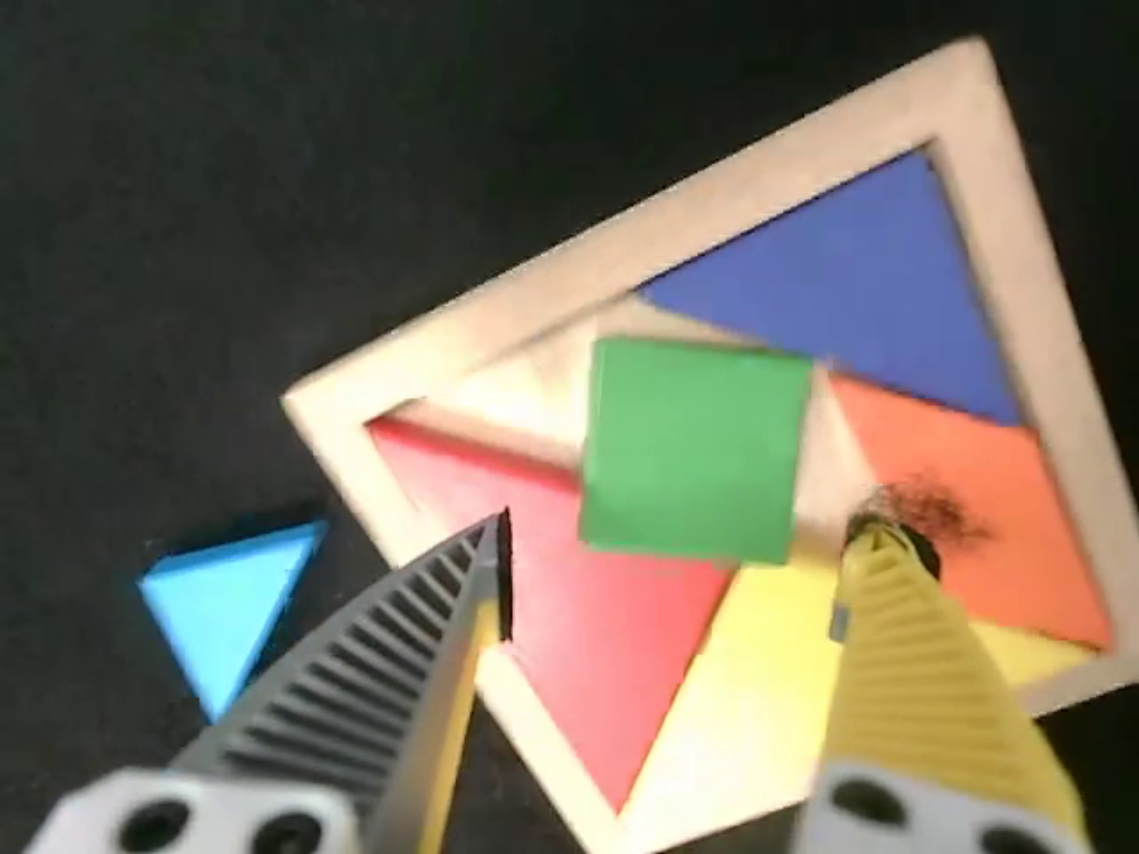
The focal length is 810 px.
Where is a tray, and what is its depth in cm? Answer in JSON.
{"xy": [447, 354], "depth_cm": 13.3}
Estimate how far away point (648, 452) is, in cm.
13.3
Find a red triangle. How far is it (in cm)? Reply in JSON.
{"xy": [589, 621], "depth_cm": 14.6}
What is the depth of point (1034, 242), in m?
0.12
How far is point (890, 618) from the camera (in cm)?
10.6
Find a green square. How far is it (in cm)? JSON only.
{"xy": [694, 447], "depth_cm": 13.2}
